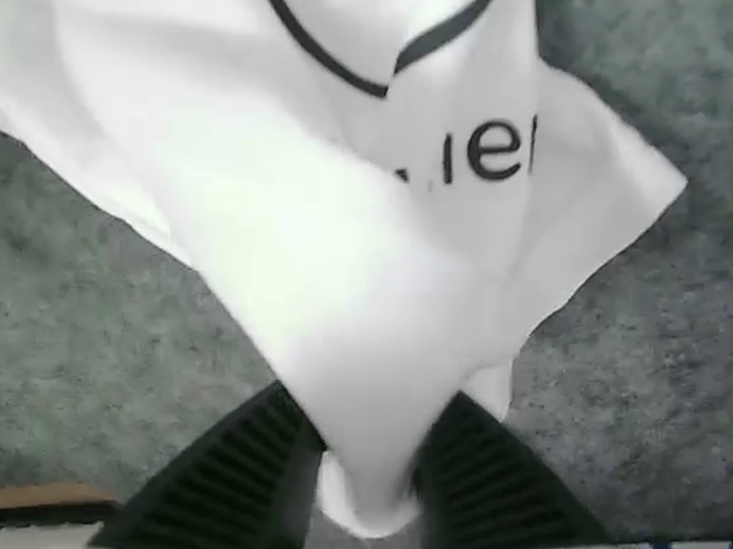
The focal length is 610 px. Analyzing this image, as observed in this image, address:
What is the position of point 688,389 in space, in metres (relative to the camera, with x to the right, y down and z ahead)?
(0.098, 0.035, 0.184)

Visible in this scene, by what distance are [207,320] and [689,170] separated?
0.468 ft

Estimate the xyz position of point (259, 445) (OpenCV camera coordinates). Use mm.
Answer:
(-17, 28, 102)

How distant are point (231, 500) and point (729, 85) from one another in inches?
5.36

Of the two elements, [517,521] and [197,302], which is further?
[197,302]

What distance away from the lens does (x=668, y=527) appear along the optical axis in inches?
8.54

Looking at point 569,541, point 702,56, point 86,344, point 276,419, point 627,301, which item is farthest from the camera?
point 86,344

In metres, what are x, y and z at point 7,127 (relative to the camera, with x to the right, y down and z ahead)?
(-0.092, -0.038, 0.164)

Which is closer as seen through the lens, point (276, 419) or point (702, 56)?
point (276, 419)

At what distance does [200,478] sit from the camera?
0.305 feet

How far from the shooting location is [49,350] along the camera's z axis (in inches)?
8.26

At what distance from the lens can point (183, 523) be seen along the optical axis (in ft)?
0.28

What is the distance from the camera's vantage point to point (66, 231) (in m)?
0.18

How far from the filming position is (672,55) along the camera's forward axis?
136 mm

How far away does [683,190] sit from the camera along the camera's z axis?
0.15 metres

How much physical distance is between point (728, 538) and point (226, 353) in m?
0.19

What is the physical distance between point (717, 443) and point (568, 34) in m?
0.14

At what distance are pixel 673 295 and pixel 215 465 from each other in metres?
0.13

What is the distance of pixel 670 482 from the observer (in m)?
0.20

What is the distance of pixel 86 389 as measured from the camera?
218mm

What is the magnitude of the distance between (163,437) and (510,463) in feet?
0.53

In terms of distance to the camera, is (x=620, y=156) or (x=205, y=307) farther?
(x=205, y=307)

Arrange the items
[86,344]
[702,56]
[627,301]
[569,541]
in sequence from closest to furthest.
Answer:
[569,541] < [702,56] < [627,301] < [86,344]
